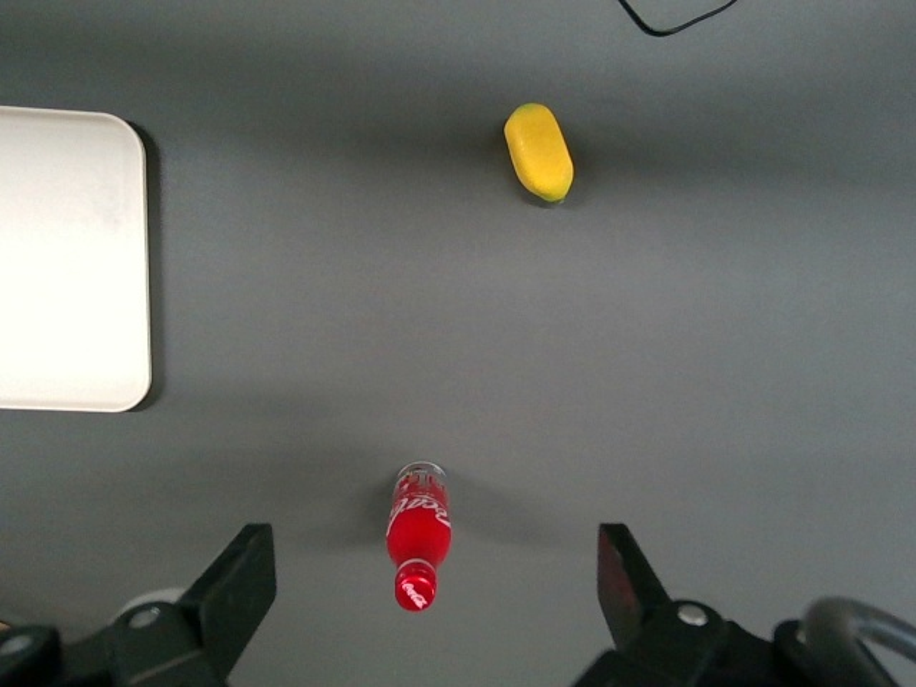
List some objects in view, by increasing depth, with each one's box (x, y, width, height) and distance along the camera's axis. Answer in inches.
red soda bottle: [386, 462, 65, 151], 16.2 in
yellow mango: [504, 103, 70, 100], 17.4 in
white tray: [0, 107, 150, 305], 19.4 in

